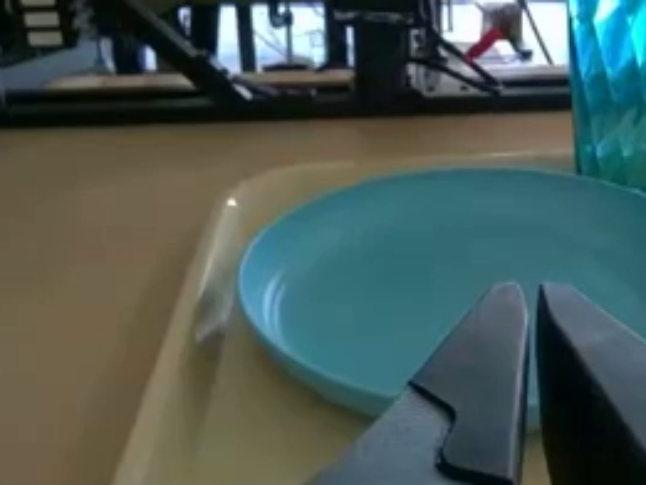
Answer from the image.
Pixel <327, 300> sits 444 mm from the camera.
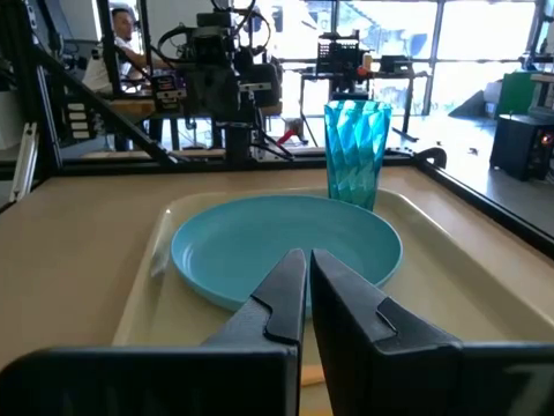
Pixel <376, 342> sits 60 mm from the camera.
